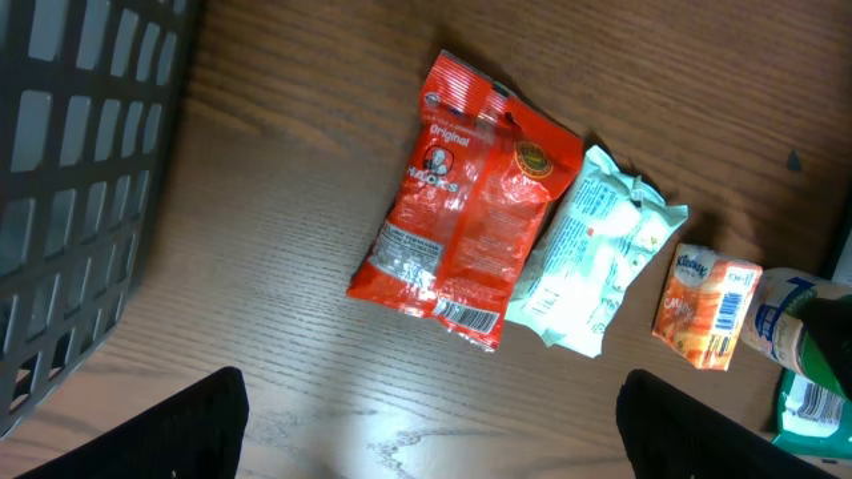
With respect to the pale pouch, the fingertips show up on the left side of the frame.
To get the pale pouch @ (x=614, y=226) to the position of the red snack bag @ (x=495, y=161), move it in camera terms 8.2 cm left, 3.8 cm up and 2.4 cm back.
